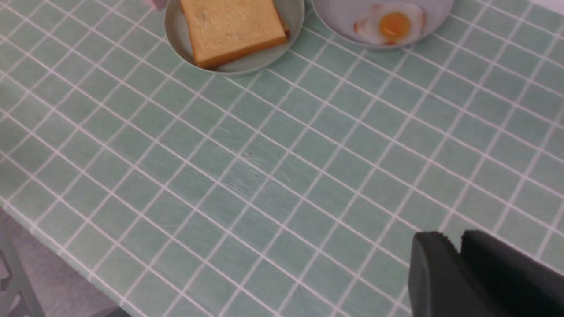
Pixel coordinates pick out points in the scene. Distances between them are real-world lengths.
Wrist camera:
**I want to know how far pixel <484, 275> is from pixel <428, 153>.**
In the real scene, pixel <484, 275> and pixel <428, 153> are separated by 40.3 cm, point to point.

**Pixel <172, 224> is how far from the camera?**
The distance between the camera and pixel <172, 224> comes out to 46.5 cm.

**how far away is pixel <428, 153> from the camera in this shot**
From the viewpoint of this photo, pixel <428, 153> is 47.5 cm away.

